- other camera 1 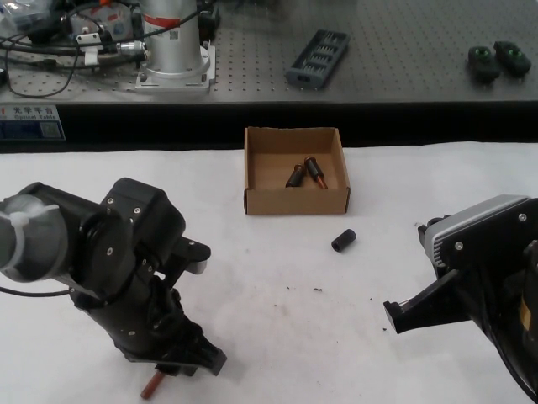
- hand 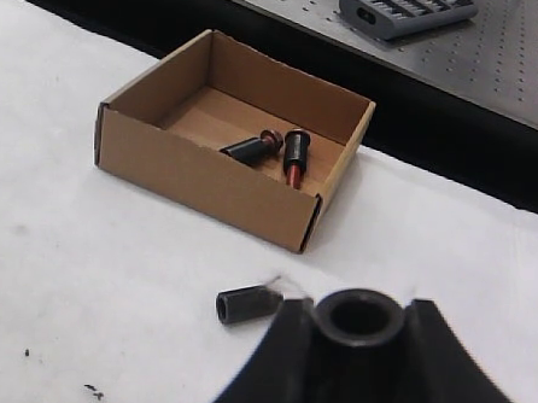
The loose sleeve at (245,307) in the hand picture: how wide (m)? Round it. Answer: 0.02
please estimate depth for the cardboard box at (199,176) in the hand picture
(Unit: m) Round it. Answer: 0.38
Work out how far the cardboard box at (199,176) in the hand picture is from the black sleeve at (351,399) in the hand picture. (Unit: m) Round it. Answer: 0.29
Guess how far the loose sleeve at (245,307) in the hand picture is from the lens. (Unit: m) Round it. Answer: 0.33
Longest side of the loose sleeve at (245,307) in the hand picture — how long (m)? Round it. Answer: 0.04
